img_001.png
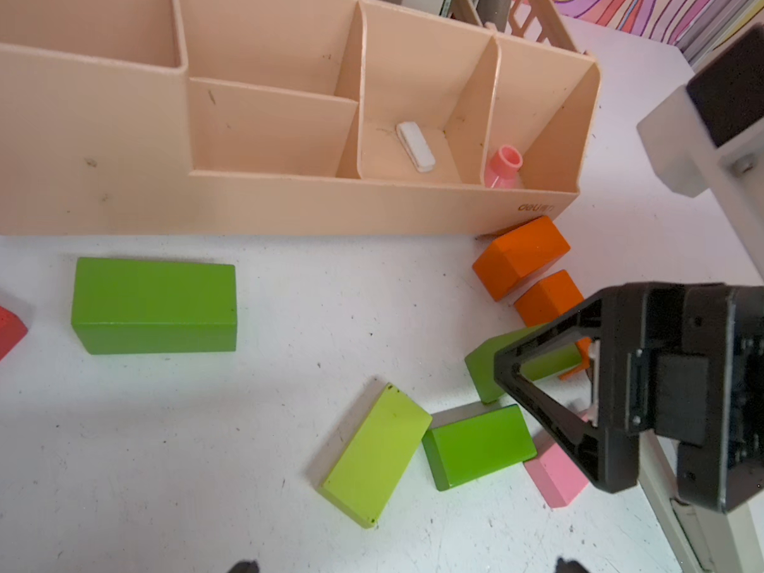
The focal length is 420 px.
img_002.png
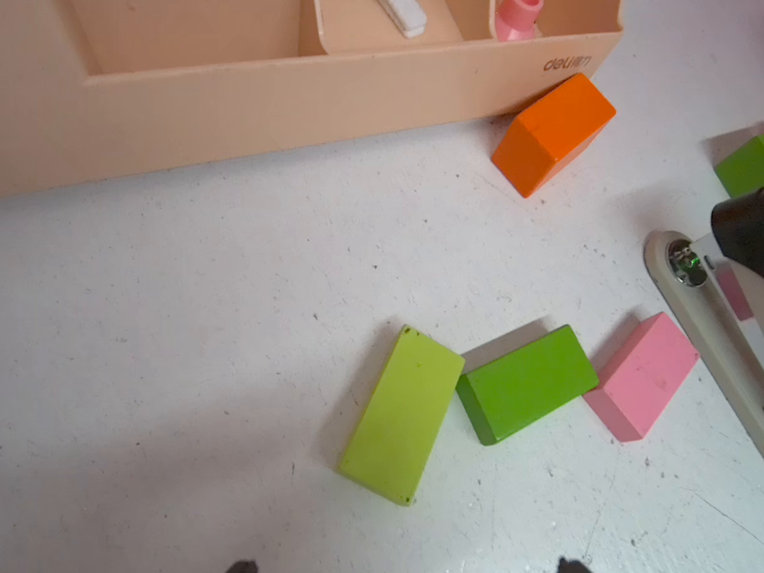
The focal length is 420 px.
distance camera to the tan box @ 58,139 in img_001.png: 0.154 metres
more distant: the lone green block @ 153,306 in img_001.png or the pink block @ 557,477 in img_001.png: the pink block
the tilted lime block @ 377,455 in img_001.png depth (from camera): 0.202 metres
